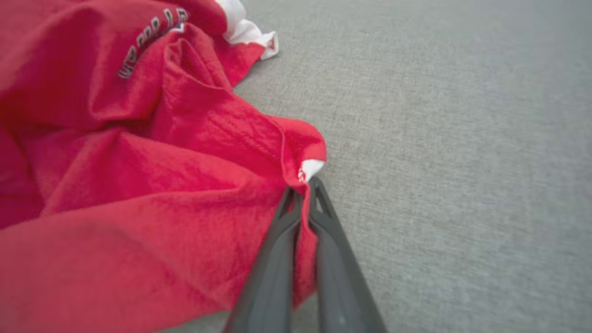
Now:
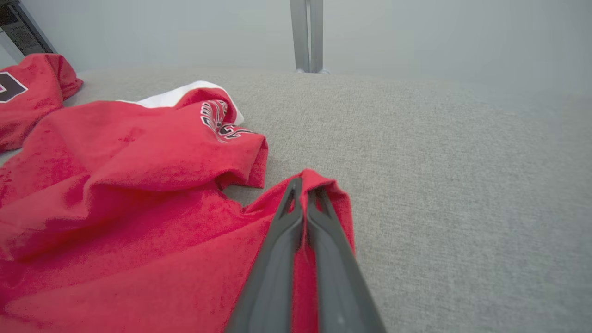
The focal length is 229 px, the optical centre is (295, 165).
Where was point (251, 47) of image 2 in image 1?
out of view
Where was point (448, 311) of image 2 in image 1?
[525, 233]
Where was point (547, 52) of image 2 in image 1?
out of view
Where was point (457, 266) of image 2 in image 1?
[534, 187]
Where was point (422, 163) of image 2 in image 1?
[487, 80]
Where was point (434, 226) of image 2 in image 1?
[506, 145]
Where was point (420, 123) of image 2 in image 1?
[482, 40]
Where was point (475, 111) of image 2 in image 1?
[543, 34]
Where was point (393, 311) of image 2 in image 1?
[460, 230]
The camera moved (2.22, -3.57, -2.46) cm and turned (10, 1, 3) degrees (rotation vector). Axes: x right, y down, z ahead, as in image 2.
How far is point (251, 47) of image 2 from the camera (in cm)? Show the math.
Match in image 1: out of view, so can't triangulate
Estimated depth ≈ 62.7 cm
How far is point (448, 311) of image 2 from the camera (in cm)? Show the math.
Match in image 1: (525, 233)
Lens distortion: too large to triangulate
Estimated depth ≈ 11.9 cm
